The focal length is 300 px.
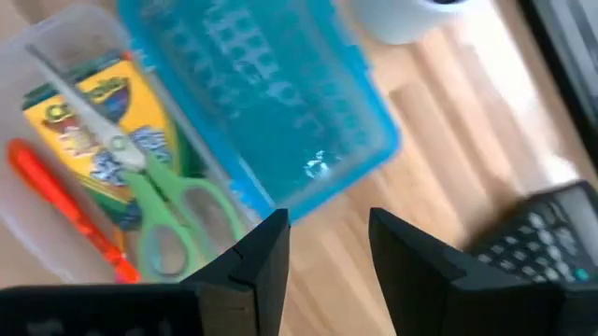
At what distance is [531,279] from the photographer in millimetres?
317

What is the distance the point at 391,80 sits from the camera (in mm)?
300

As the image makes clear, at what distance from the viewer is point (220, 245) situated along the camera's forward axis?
25.1 cm

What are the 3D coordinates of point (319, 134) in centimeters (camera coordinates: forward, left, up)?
(28.3, -1.4, 3.2)

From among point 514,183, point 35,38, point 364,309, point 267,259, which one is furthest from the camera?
point 514,183

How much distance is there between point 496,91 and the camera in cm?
32.9

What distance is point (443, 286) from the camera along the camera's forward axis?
0.060 m

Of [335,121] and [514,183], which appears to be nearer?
[335,121]

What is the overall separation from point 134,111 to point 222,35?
10.0cm

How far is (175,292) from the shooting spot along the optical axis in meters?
0.035

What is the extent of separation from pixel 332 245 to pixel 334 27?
8.00 inches

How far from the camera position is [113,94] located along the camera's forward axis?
21.3 centimetres

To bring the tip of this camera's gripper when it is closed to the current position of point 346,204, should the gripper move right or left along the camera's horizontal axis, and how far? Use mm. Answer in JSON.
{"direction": "right", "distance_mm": 30}

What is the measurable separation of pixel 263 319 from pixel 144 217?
0.638 ft

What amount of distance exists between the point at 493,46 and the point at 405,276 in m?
0.346

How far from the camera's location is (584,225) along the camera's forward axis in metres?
0.336

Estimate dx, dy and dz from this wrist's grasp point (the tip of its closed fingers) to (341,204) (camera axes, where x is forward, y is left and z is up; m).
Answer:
(0.185, -0.025, -0.016)

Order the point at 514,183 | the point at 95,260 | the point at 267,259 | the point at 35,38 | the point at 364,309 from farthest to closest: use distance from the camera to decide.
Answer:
the point at 514,183 > the point at 364,309 > the point at 95,260 > the point at 35,38 > the point at 267,259

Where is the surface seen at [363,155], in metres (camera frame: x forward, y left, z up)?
(0.294, -0.057, 0.013)

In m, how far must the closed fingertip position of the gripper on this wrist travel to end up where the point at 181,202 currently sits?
0.160

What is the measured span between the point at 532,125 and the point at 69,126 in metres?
0.443

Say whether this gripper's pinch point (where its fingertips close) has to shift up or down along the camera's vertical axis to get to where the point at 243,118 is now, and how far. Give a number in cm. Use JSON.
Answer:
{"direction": "up", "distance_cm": 6.3}

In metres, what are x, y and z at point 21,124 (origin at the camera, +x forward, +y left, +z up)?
(0.231, 0.219, 0.034)

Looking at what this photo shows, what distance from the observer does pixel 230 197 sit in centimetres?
24.9

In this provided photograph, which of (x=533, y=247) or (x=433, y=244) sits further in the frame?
(x=533, y=247)

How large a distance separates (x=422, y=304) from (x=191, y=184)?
0.645ft

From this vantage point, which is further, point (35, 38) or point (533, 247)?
point (533, 247)
